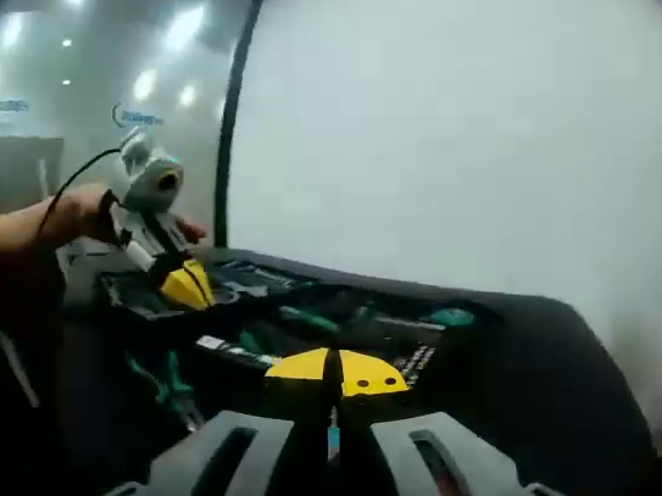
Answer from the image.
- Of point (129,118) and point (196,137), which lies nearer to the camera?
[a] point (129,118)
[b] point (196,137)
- [a] point (129,118)
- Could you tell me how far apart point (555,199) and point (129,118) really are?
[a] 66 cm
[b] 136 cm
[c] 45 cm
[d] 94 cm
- [b] 136 cm
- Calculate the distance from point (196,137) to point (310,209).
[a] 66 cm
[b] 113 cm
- [a] 66 cm
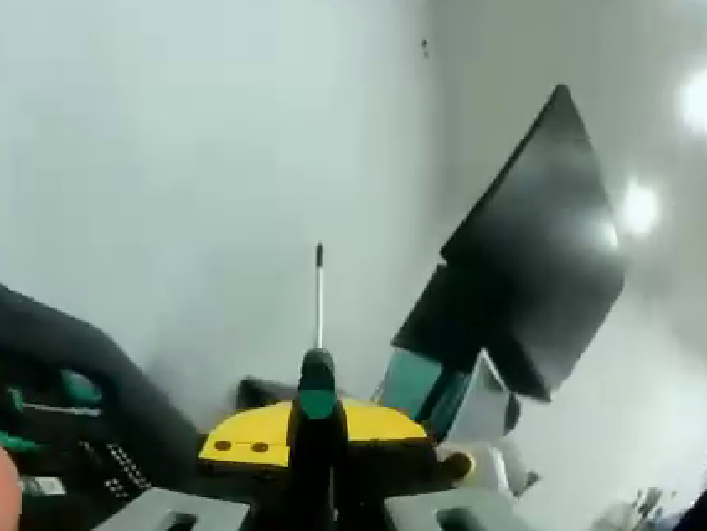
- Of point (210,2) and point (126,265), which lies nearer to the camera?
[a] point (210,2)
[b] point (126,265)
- [a] point (210,2)
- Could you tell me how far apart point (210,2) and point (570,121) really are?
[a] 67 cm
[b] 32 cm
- [a] 67 cm
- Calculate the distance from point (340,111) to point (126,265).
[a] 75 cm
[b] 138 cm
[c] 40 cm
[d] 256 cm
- [a] 75 cm
